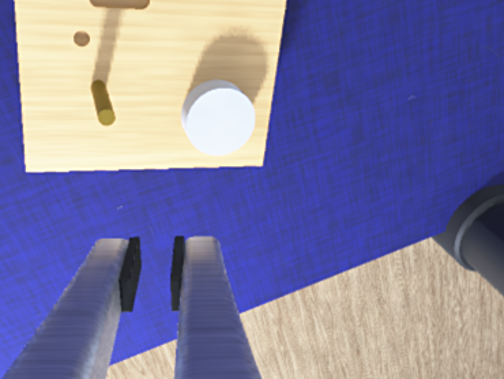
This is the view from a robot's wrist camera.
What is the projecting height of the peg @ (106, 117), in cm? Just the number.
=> 5.2
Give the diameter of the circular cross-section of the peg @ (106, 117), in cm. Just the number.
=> 0.9
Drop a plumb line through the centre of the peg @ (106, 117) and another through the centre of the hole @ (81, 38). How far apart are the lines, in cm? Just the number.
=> 3.1
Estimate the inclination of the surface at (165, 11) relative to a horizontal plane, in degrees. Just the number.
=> 0
